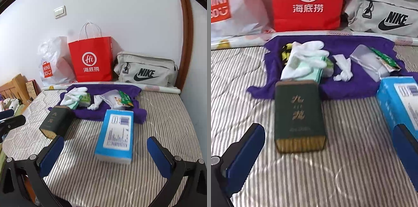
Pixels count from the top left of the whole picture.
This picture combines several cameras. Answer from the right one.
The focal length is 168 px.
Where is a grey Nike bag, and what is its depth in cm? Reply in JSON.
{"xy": [386, 12], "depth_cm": 52.2}
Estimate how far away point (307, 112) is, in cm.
26.3
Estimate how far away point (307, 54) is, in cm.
36.1
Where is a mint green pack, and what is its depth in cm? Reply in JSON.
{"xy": [312, 74], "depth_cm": 35.3}
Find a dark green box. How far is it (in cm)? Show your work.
Location: (300, 116)
Edges: (274, 116), (322, 116)
Apparent size = 322 - 274 = 48 px
Actual size: about 7.6 cm
Depth = focal length * actual size / apparent size = 168 * 7.6 / 48 = 26.6 cm
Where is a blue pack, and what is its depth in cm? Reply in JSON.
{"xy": [409, 105], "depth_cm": 29.7}
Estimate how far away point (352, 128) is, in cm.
32.0
